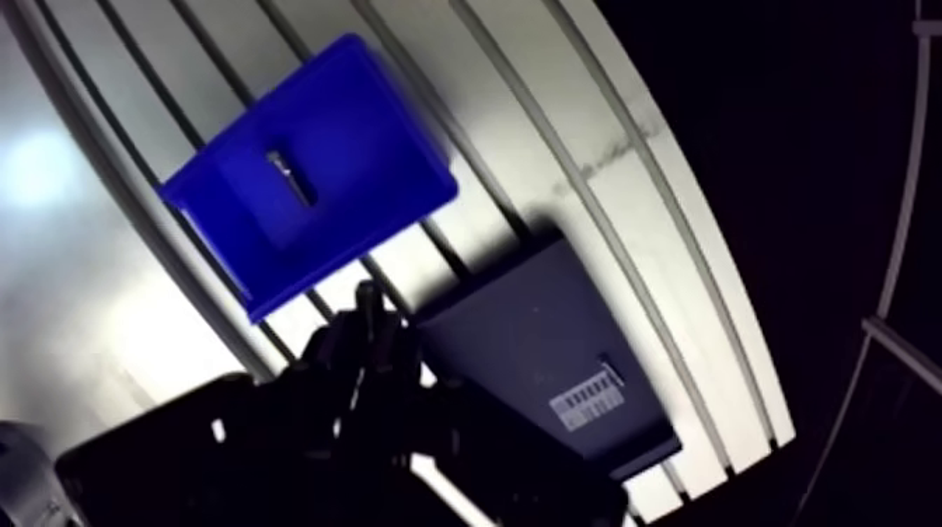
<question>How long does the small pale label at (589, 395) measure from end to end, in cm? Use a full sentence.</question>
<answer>The physical length of the small pale label at (589, 395) comes to roughly 5.1 centimetres.</answer>
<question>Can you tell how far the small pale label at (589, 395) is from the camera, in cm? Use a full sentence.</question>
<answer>The camera is separated from the small pale label at (589, 395) by 40.0 centimetres.</answer>
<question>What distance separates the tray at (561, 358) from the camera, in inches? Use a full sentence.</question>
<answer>In camera coordinates, the tray at (561, 358) has a depth of 15.3 inches.</answer>
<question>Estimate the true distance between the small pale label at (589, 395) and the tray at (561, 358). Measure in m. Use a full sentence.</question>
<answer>The direct distance between the small pale label at (589, 395) and the tray at (561, 358) works out to 0.043 metres.</answer>
